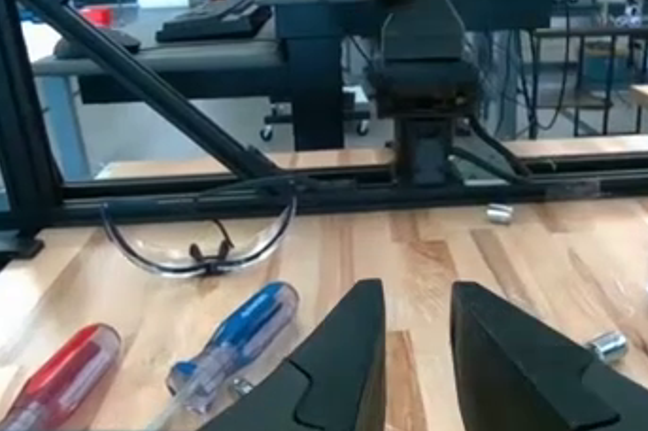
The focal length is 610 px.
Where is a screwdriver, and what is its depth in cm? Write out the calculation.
Location: (55, 392)
Edges: (41, 367), (82, 403)
Span in pixels = √((82 − 41)² + (403 − 367)²) = 55 px
Real span ≈ 2.9 cm
Distance = focal length × real span ÷ span in pixels = 610 × 2.9 ÷ 55 = 32.2 cm
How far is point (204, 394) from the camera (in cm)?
33.0
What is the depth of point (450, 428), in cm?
31.4
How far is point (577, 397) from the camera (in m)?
0.065
